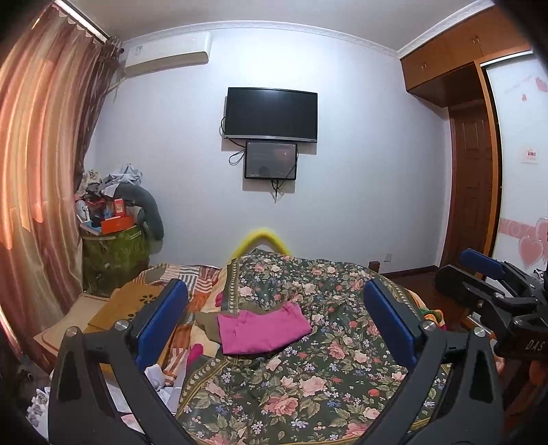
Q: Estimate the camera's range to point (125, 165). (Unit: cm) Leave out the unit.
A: 141.9
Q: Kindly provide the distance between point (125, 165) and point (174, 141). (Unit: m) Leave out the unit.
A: 0.489
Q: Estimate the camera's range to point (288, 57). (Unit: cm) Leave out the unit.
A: 144.2
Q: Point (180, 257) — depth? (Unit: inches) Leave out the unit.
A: 65.6
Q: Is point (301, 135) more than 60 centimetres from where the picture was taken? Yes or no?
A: yes
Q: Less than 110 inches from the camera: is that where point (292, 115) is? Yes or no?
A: yes
